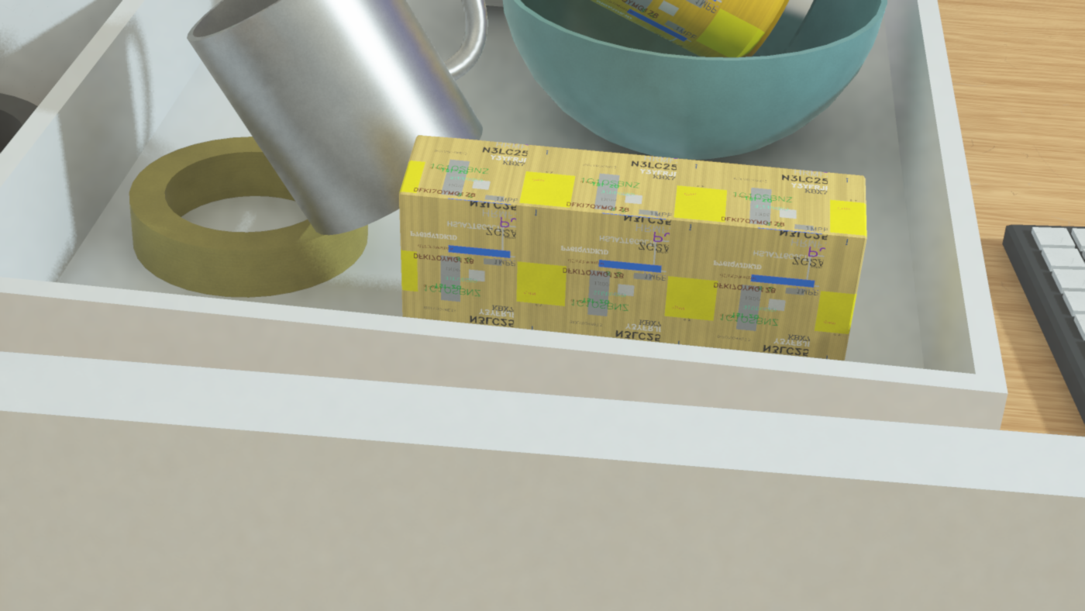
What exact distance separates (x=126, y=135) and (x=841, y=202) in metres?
0.367

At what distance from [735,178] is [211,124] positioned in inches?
13.27

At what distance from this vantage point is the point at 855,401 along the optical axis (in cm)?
64.5

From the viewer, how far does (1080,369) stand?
29.99 inches

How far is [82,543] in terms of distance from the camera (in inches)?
14.68

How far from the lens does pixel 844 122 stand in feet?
3.194

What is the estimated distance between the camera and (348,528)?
0.365 metres

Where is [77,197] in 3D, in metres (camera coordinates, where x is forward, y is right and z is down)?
(0.820, -0.209, -0.049)

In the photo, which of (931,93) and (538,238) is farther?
(931,93)

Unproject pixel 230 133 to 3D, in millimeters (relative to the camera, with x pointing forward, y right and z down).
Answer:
(931, -159, -88)

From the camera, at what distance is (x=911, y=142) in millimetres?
899

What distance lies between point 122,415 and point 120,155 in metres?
0.542

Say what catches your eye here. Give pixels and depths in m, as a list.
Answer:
- bowl [687,87]: 0.850 m

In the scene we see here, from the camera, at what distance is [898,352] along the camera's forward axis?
787 millimetres

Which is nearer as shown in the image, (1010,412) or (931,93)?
(1010,412)

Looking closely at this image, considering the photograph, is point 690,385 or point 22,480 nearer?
point 22,480

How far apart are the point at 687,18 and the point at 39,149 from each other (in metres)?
0.328

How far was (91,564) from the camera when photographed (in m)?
0.375
